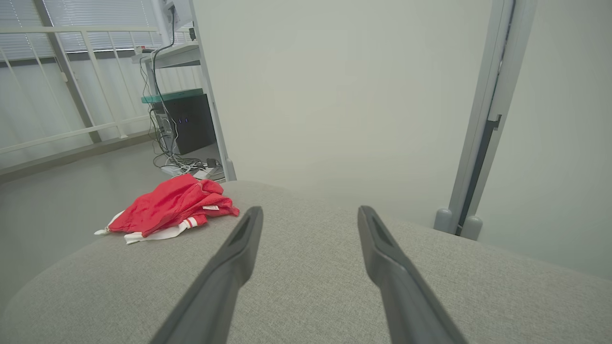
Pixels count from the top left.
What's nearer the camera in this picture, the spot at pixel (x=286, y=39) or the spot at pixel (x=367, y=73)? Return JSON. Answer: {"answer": "spot at pixel (x=367, y=73)"}
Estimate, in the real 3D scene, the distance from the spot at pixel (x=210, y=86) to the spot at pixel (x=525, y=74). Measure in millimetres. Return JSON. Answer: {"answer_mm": 1052}
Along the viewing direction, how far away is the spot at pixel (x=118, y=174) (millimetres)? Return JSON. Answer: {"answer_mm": 1989}
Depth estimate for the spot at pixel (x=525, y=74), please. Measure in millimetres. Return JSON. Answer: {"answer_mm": 453}
